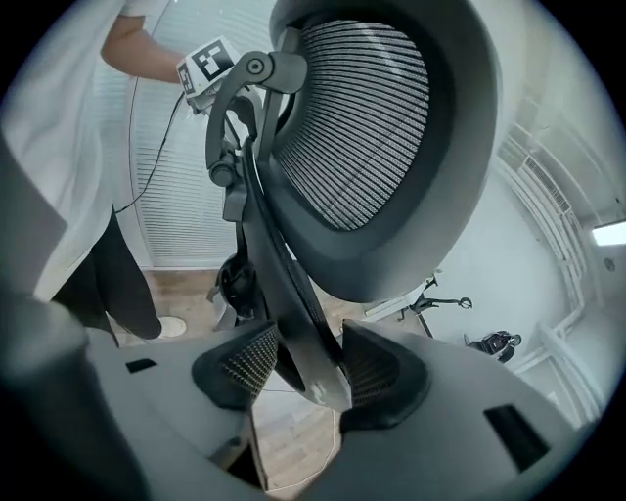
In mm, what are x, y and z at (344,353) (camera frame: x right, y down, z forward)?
(23, 79, 95)

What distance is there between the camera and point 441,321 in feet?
6.600

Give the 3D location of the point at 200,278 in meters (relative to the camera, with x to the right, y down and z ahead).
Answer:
(-0.881, 0.237, 0.972)

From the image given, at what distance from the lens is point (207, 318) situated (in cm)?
80.9

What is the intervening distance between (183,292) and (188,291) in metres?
0.037

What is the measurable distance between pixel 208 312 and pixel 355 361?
3.666 feet

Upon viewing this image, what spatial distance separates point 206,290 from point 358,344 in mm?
1211

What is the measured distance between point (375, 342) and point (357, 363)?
0.093 ft

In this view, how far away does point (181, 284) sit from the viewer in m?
0.869

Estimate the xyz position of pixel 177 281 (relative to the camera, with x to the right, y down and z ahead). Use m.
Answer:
(-1.022, 0.252, 0.866)

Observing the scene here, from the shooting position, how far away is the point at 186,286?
88.0 centimetres

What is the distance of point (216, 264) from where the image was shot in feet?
3.564

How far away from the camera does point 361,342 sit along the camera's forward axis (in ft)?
0.263

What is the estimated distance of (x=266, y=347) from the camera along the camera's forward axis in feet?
0.300

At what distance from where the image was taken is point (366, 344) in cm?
7.6

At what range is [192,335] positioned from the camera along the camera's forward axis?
27.20 inches

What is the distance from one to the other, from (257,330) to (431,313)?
127.41 inches
